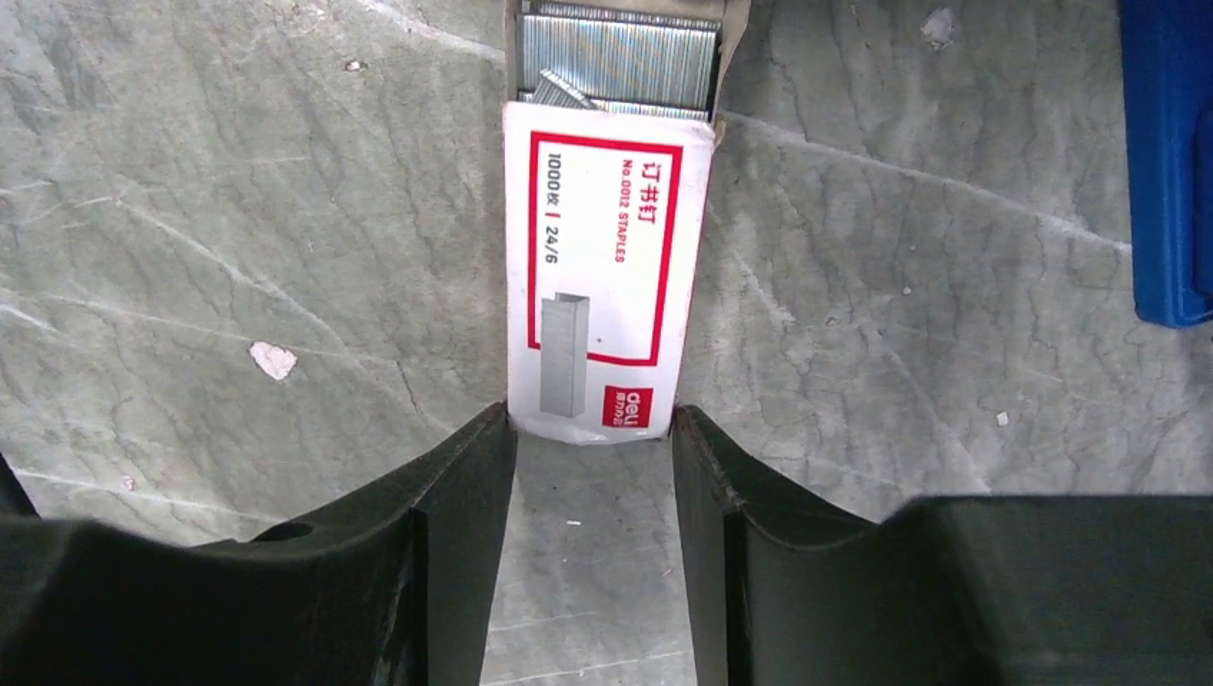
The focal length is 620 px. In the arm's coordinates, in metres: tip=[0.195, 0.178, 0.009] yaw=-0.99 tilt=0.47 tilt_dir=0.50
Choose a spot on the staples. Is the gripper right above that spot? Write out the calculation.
Staples: pixel (618, 57)
Where the gripper would land: (593, 417)
Gap right in the picture ≈ 0.006 m
Gap up in the picture ≈ 0.079 m
Picture right, in the arm's axes = (cos(yaw), sin(yaw)) = (cos(-0.99), sin(-0.99)) = (0.549, -0.836)
Picture up, in the arm's axes = (-sin(yaw), cos(yaw)) = (0.836, 0.549)
Move = gap right * picture right + gap up * picture up = 0.006 * (0.549, -0.836) + 0.079 * (0.836, 0.549) = (0.069, 0.038) m
Goal = tip + move = (0.195, 0.178) + (0.069, 0.038) = (0.264, 0.216) m
Length of the move = sqrt(0.069^2 + 0.038^2) = 0.079 m
Lined up (within 0.02 m)? 0.079 >= 0.02, so no
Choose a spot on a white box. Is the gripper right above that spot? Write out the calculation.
White box: pixel (610, 273)
Where the gripper would land: (593, 417)
Gap right in the picture ≈ 0.004 m
Gap up in the picture ≈ 0.041 m
Picture right, in the arm's axes = (cos(yaw), sin(yaw)) = (cos(-0.99), sin(-0.99)) = (0.549, -0.836)
Picture up, in the arm's axes = (-sin(yaw), cos(yaw)) = (0.836, 0.549)
Move = gap right * picture right + gap up * picture up = 0.004 * (0.549, -0.836) + 0.041 * (0.836, 0.549) = (0.036, 0.019) m
Goal = tip + move = (0.195, 0.178) + (0.036, 0.019) = (0.231, 0.197) m
Length of the move = sqrt(0.036^2 + 0.019^2) = 0.041 m
Lined up (within 0.02 m)? 0.041 >= 0.02, so no
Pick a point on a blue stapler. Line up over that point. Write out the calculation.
Blue stapler: pixel (1167, 157)
Where the gripper would land: (593, 417)
Gap right in the picture ≈ 0.119 m
Gap up in the picture ≈ 0.059 m
Picture right, in the arm's axes = (cos(yaw), sin(yaw)) = (cos(-0.99), sin(-0.99)) = (0.549, -0.836)
Picture up, in the arm's axes = (-sin(yaw), cos(yaw)) = (0.836, 0.549)
Move = gap right * picture right + gap up * picture up = 0.119 * (0.549, -0.836) + 0.059 * (0.836, 0.549) = (0.115, -0.067) m
Goal = tip + move = (0.195, 0.178) + (0.115, -0.067) = (0.310, 0.111) m
Length of the move = sqrt(0.115^2 + (-0.067)^2) = 0.133 m
Lined up already (within 0.02 m)? 0.133 >= 0.02, so no
